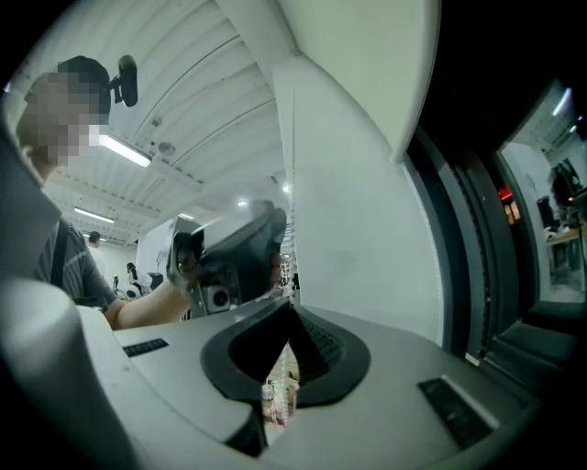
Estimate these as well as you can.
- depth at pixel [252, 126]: 126.8cm
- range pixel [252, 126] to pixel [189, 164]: 110.7cm
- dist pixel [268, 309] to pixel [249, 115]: 170.2cm
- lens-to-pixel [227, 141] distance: 140.0cm
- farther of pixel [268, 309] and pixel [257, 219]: pixel [257, 219]
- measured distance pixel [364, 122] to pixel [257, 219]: 32.3cm
